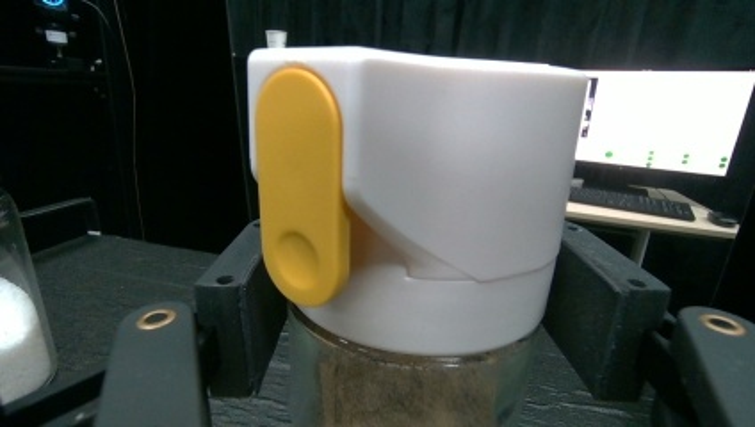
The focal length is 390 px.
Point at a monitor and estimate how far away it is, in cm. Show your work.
Pixel: (665, 116)
Endpoints: (659, 170), (669, 71)
Apparent span = sqrt((669 - 659)^2 + (170 - 71)^2) = 100 px
Physical span ≈ 36.3 cm
Distance = focal length * physical span / apparent span = 390 * 36.3 / 100 = 141.6 cm
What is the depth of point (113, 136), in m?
1.18
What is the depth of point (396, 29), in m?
2.02
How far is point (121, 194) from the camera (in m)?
1.23
